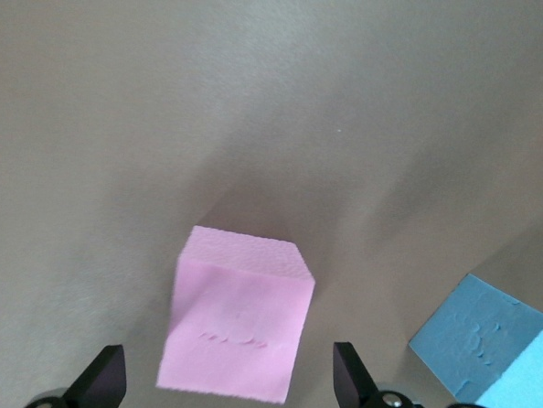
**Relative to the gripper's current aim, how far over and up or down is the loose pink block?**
Right by 0.3 cm, up by 1.4 cm.

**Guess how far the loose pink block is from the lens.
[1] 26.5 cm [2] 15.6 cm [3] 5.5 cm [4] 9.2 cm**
2

